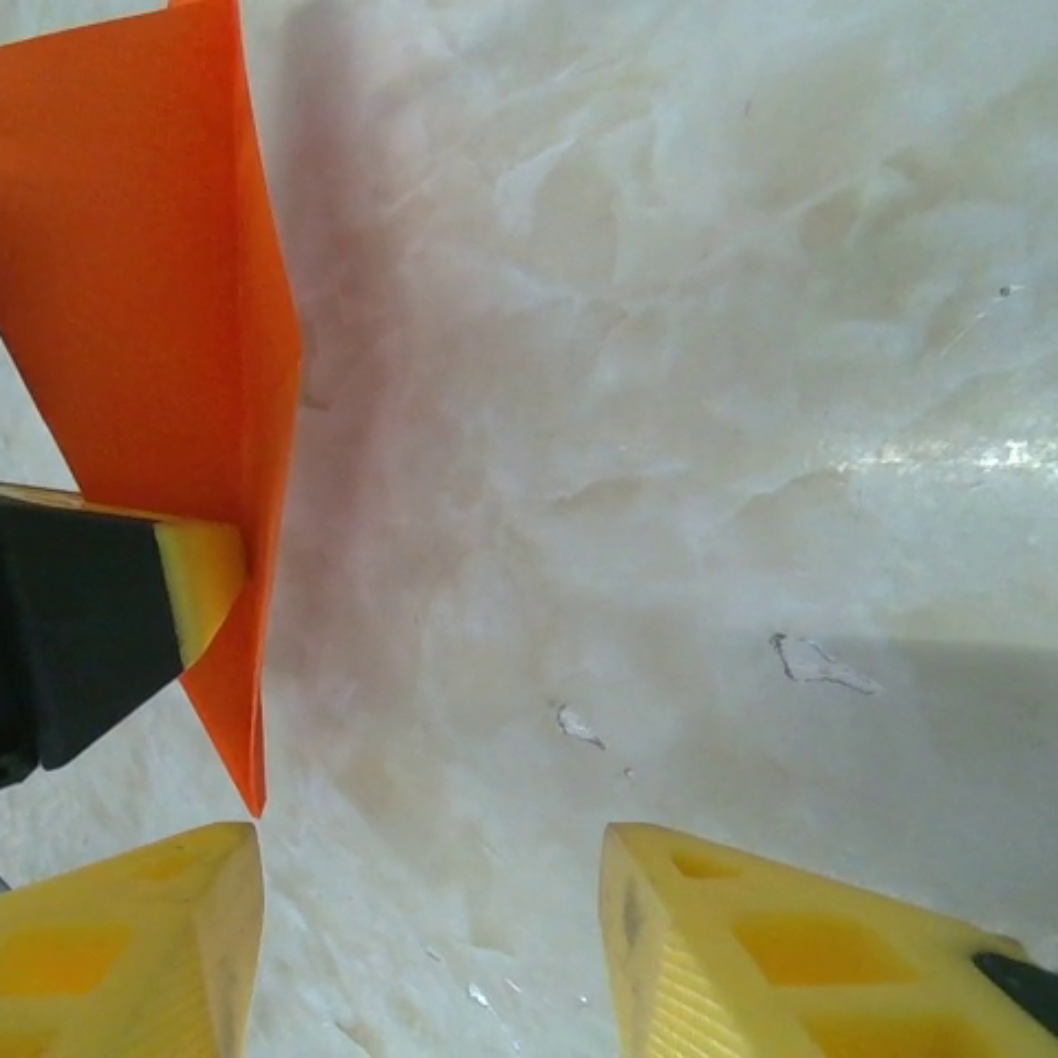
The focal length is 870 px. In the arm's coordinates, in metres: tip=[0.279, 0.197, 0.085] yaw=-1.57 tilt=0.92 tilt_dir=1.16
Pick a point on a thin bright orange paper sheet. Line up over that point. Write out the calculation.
Thin bright orange paper sheet: pixel (89, 166)
Going straight down, the gripper lands at: (783, 716)
Offset right in the picture ~ -0.136 m
Offset up in the picture ~ 0.106 m
Picture right, in the arm's axes = (cos(yaw), sin(yaw)) = (cos(-1.57), sin(-1.57)) = (0.001, -1.000)
Picture up, in the arm's axes = (-sin(yaw), cos(yaw)) = (1.000, 0.001)
Move = offset right * picture right + offset up * picture up = -0.136 * (0.001, -1.000) + 0.106 * (1.000, 0.001) = (0.106, 0.136) m
Goal = tip + move = (0.279, 0.197) + (0.106, 0.136) = (0.385, 0.333) m
Length of the move = sqrt(0.106**2 + 0.136**2) = 0.172 m
Already lined up (within 0.02 m)? 0.172 >= 0.02, so no
